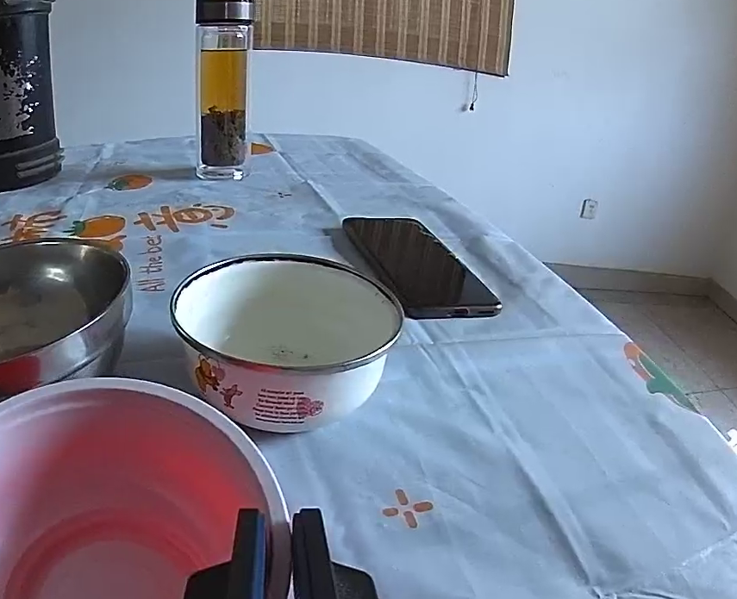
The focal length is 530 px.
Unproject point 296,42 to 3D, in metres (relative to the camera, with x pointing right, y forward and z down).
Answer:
(-0.218, 1.769, -0.948)

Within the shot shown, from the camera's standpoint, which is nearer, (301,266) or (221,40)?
(301,266)

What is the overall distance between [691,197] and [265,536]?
3.147 metres

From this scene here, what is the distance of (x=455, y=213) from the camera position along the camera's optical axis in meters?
0.557

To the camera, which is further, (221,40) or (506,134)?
(506,134)

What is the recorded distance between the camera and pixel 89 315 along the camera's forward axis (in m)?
0.222

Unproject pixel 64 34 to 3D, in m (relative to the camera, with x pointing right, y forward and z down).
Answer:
(-0.974, 1.446, -0.974)

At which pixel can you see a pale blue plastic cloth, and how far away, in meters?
(482, 449), 0.241 meters

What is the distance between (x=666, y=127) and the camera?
2.317 metres

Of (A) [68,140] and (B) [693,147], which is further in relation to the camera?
(B) [693,147]

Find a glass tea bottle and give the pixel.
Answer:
(222, 86)

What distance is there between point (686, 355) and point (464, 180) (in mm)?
1316

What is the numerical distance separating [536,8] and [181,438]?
2.316m

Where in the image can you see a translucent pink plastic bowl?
(85, 536)

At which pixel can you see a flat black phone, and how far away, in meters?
(416, 266), 0.400 meters

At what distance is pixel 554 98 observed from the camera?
83.31 inches

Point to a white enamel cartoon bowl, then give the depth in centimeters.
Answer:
(288, 342), 28.1 centimeters

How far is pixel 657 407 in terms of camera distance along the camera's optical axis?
11.69 inches

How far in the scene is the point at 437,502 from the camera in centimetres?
20.8

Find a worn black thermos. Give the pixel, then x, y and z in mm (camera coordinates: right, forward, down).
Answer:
[7, 70], at (-395, 470, -290)

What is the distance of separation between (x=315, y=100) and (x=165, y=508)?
1.915 metres

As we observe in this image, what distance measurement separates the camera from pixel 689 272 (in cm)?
280.7

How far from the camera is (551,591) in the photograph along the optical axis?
17.4 cm
